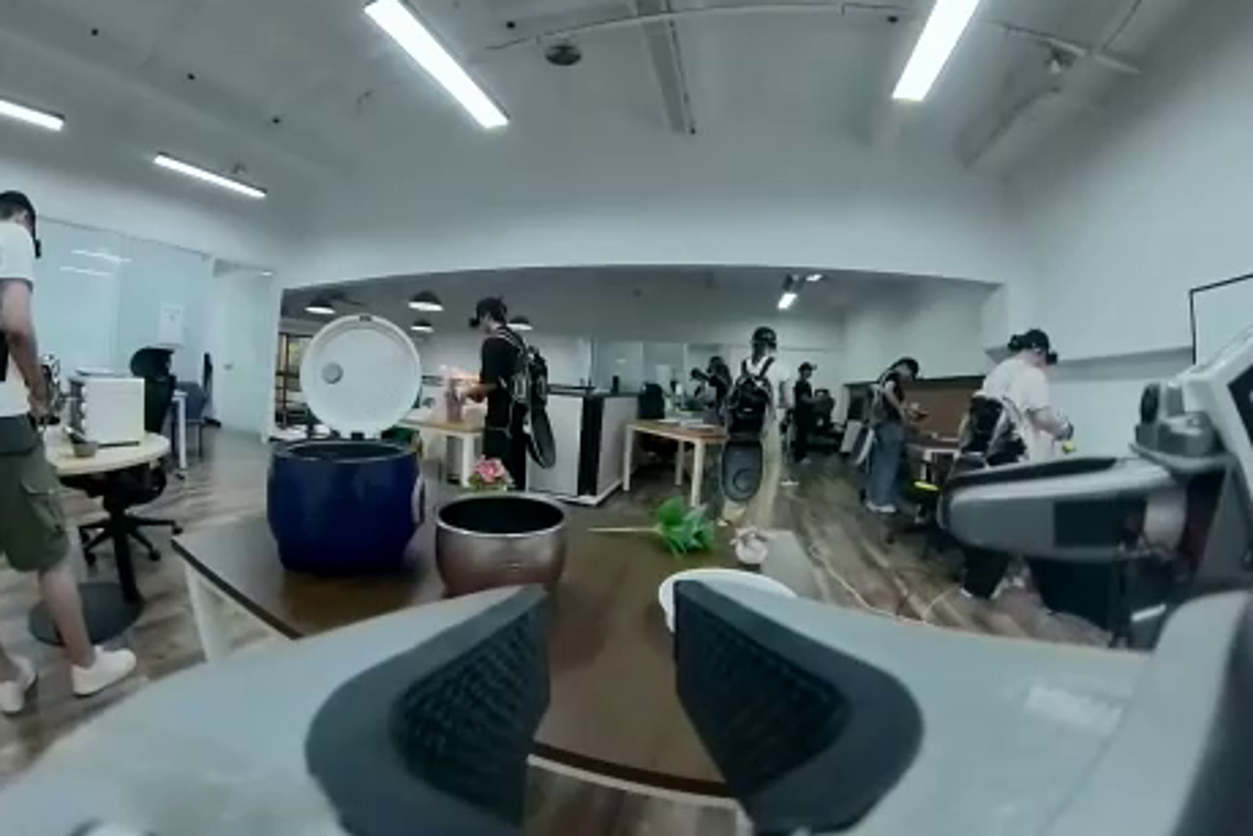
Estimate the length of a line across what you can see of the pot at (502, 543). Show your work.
Actual size ≈ 19.4 cm
Edge pixels: (433, 540), (564, 550)
Size in pixels = sqrt((564 - 433)^2 + (550 - 540)^2) = 131 px
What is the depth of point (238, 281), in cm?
446.7
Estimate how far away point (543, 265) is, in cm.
363.5
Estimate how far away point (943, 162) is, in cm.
264.8
